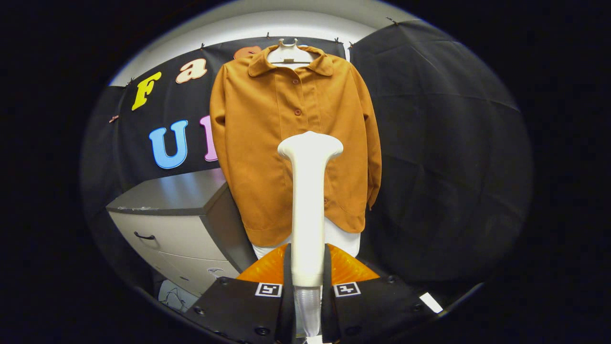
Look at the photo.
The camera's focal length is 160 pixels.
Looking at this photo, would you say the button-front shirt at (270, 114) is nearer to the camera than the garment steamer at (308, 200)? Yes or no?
no
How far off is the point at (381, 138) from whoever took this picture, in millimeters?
About 819 mm.
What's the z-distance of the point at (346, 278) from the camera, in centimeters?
7.8 cm from the camera.
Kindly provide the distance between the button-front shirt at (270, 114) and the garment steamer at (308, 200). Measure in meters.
Approximately 0.299 m.
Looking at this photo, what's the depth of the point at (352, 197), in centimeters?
42.5 cm or so.
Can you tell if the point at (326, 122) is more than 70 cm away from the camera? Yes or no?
no
